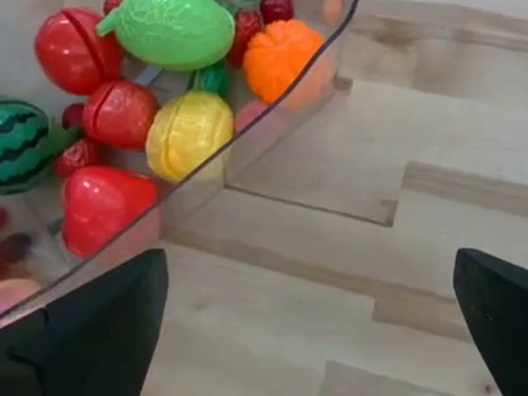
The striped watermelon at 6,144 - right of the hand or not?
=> no
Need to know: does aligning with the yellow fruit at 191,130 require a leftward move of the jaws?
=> yes
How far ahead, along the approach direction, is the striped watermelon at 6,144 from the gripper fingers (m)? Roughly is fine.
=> approximately 0.16m
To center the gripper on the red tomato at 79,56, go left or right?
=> left
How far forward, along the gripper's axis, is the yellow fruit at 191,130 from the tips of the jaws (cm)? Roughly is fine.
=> approximately 15cm
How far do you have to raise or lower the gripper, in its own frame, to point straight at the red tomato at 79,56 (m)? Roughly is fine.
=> 0.04m up
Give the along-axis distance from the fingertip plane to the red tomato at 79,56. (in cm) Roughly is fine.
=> approximately 18cm
